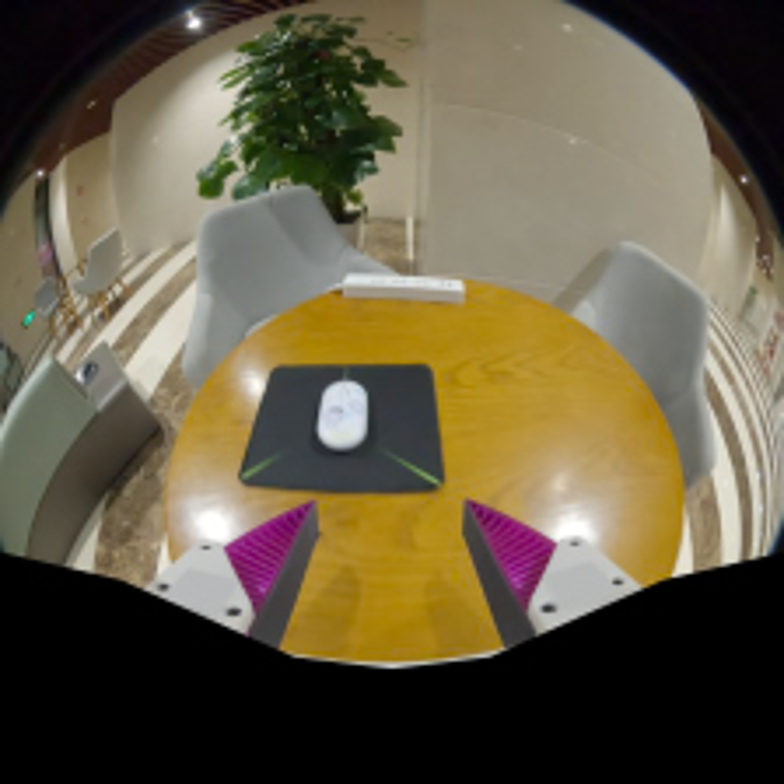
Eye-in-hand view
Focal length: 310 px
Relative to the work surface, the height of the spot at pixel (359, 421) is 3 cm.
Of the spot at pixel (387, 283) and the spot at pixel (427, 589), the spot at pixel (427, 589) is lower.
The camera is 32 cm above the work surface.
